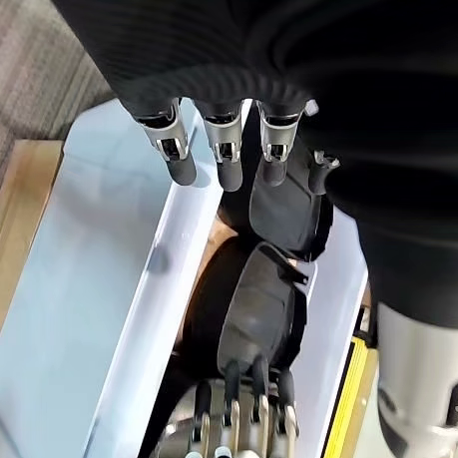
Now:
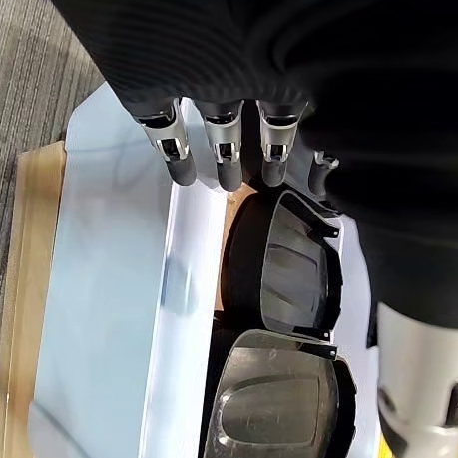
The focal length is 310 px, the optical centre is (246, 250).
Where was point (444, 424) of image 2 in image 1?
on the gripper
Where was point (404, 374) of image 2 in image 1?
on the gripper
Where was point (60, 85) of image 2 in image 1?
[72, 80]
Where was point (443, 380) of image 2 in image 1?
on the gripper
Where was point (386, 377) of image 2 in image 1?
on the gripper
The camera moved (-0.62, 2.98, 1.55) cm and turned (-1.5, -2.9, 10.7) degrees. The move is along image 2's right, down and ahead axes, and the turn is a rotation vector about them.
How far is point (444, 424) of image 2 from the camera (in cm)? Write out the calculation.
Match in image 1: it moves with the camera, so can't triangulate
Depth by eye ≈ 7.5 cm
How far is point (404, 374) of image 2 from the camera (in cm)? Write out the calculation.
Match in image 1: it moves with the camera, so can't triangulate
Depth by eye ≈ 7.5 cm
